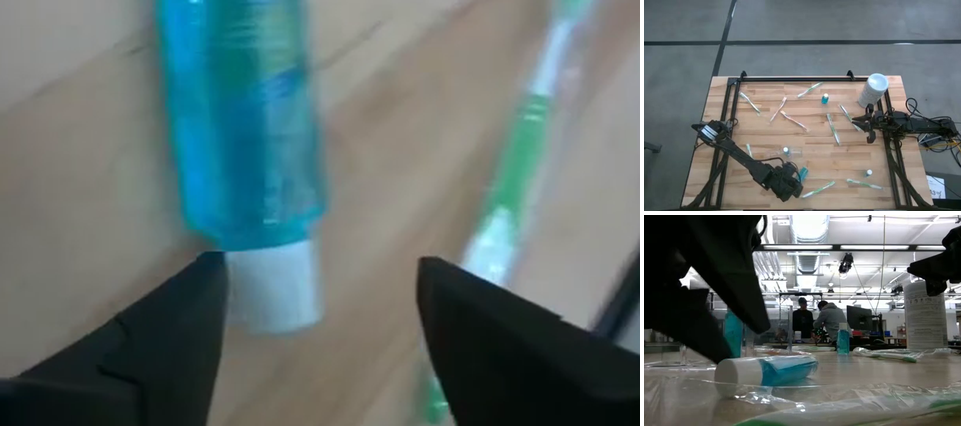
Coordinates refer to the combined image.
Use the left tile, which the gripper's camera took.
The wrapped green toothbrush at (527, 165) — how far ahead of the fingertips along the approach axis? ~7.1 centimeters.
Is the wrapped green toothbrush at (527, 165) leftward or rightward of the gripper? Right.
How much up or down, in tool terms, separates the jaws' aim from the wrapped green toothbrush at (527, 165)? 0.3 centimeters up.
